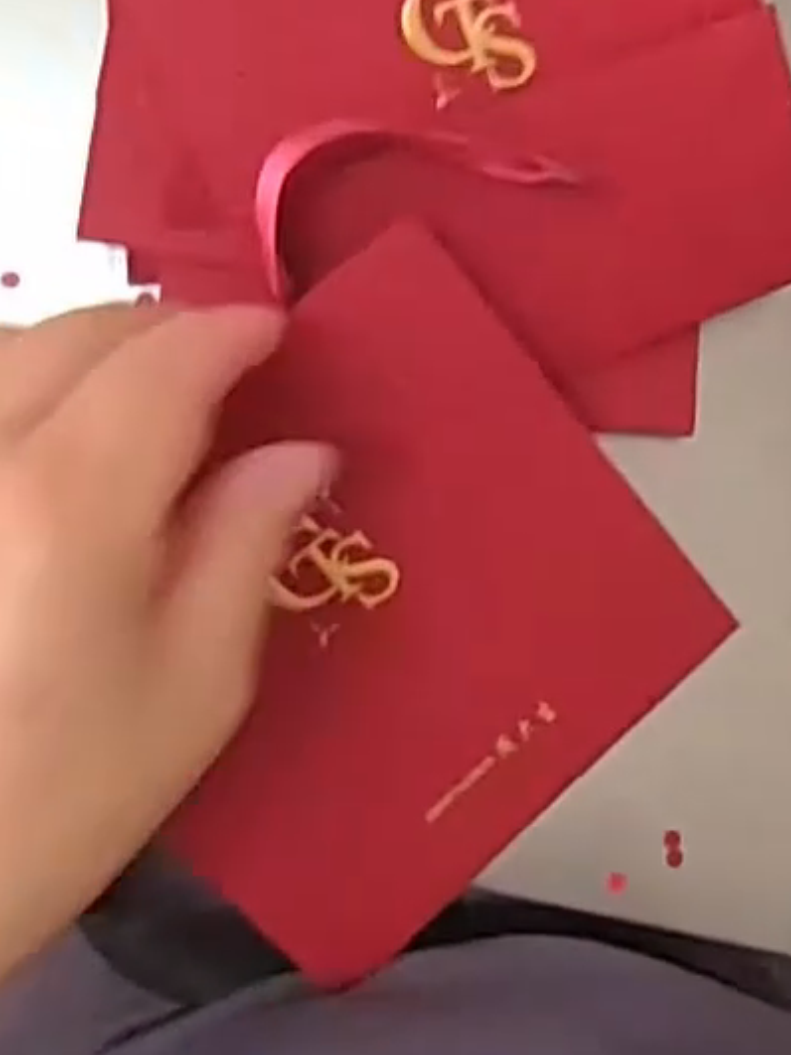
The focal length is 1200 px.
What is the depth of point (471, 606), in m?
0.28
